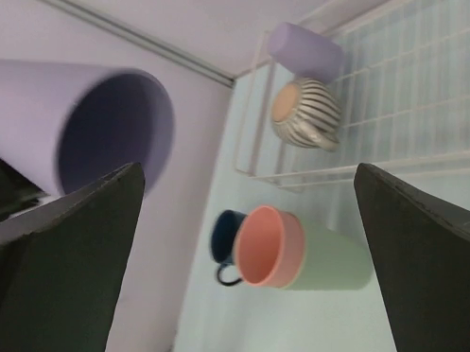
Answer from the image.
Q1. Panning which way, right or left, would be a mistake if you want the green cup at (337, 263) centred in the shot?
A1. Left

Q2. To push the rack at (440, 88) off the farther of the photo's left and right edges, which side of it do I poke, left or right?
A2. Right

